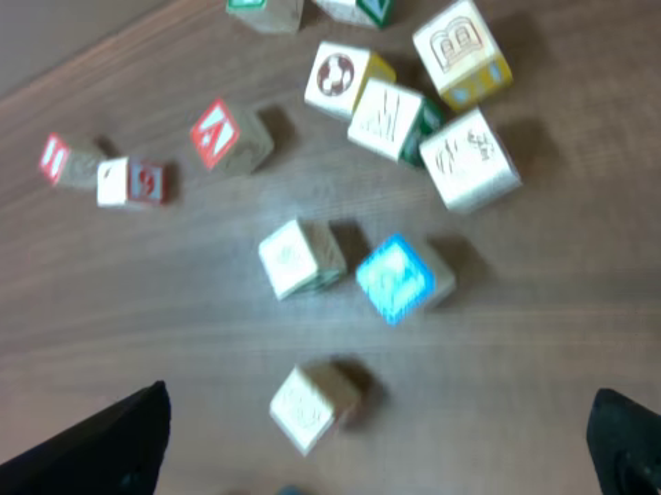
Is the tool center point of the end effector to the left of the pale wooden cube at (347, 66)? nope
The blue-edged cube at (405, 277) is fixed in place. Closer to the camera or farther from it: which way does the red-faced cube at (130, 178) have to go to reach it? closer
Along the camera's axes, how far is it from the red-faced cube at (130, 178) to the pale wooden cube at (347, 66) in each of left/right, up/down and forward/back? [cm] 15.2 centimeters to the right, 4.1 centimeters up, 8.3 centimeters back
